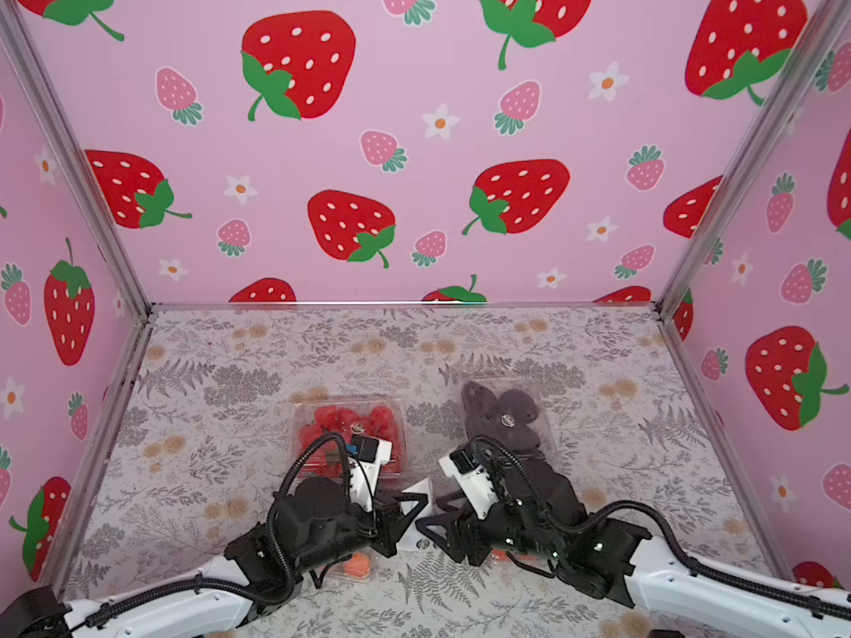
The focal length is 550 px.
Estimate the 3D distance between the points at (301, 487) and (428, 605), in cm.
35.6
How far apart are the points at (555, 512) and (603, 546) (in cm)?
6.5
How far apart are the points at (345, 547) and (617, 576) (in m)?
0.30
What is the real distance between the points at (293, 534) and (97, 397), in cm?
72.4
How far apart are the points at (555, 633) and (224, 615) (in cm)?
51.3
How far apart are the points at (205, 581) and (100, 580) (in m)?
0.43
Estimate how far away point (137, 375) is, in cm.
112.0
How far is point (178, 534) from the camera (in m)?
0.91
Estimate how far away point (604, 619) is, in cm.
82.6
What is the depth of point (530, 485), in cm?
58.4
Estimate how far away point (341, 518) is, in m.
0.60
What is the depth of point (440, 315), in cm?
123.1
